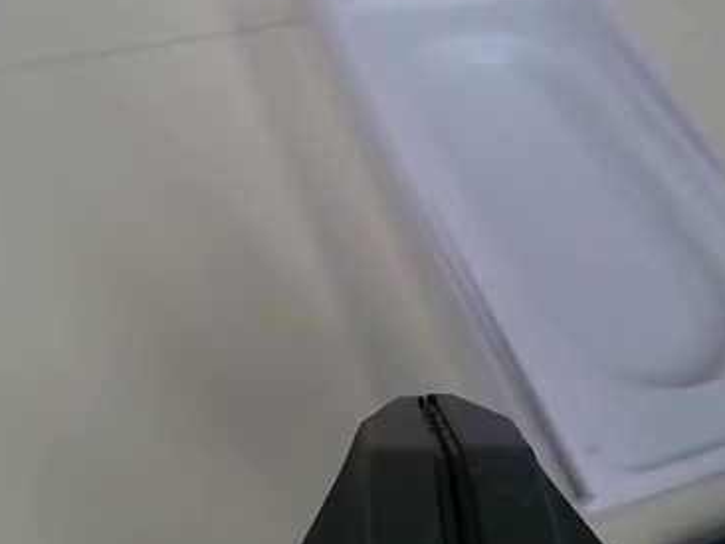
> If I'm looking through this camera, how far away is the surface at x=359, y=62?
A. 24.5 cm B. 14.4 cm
A
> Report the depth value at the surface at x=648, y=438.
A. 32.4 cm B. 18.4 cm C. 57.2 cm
B
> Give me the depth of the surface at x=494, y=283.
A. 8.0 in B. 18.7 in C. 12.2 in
A
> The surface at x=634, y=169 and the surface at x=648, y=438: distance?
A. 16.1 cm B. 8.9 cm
B
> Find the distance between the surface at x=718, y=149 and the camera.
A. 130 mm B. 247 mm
B
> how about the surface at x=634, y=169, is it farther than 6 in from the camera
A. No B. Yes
B
